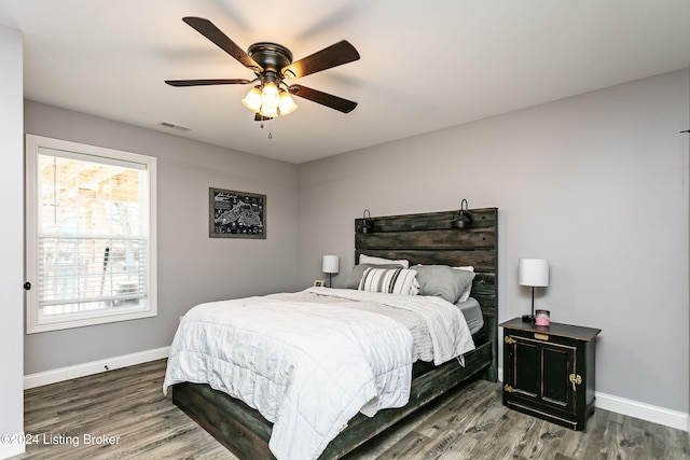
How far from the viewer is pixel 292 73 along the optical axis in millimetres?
2281

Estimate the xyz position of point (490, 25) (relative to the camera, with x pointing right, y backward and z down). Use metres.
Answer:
(0.87, -2.17, -1.23)

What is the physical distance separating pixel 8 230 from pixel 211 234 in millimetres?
2448

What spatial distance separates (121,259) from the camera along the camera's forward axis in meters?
3.92

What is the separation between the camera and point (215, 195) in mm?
4668

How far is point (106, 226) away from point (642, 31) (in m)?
4.80

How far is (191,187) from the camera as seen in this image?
4453mm

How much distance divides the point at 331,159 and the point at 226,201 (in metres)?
1.59

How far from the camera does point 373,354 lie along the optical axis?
2.13 metres

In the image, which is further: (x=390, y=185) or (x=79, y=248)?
(x=390, y=185)

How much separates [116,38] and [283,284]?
3.81 metres

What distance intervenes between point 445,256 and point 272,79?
2.53m

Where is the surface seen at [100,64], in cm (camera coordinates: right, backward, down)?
(-180, -266, -122)

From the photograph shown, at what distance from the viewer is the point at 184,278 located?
14.4ft

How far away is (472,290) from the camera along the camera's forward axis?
3.64 m

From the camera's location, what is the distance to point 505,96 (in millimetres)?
3174

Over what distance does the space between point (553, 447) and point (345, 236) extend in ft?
10.8

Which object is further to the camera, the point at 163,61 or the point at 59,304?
the point at 59,304

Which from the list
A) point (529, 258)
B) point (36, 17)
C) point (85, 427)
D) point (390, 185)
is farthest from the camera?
point (390, 185)

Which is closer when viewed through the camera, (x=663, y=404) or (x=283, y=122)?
(x=663, y=404)

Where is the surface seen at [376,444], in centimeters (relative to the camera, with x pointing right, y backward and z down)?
(21, -237, 141)

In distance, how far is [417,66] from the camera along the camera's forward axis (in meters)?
2.66

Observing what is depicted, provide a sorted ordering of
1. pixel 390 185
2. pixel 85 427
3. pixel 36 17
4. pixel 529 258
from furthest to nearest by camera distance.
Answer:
pixel 390 185, pixel 529 258, pixel 85 427, pixel 36 17
